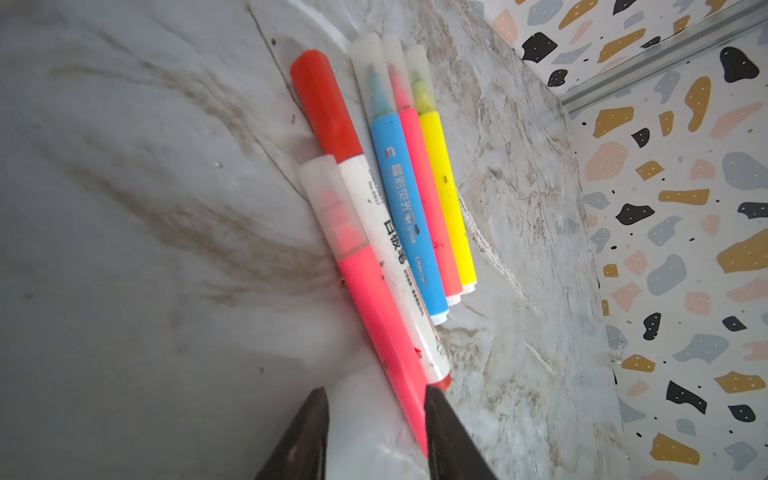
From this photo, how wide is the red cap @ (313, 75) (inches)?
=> About 0.6 inches.
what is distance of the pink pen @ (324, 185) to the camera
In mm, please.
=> About 105 millimeters.
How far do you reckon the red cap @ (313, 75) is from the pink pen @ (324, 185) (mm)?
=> About 39 millimeters.
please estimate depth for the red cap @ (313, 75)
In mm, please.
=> About 103 millimeters.
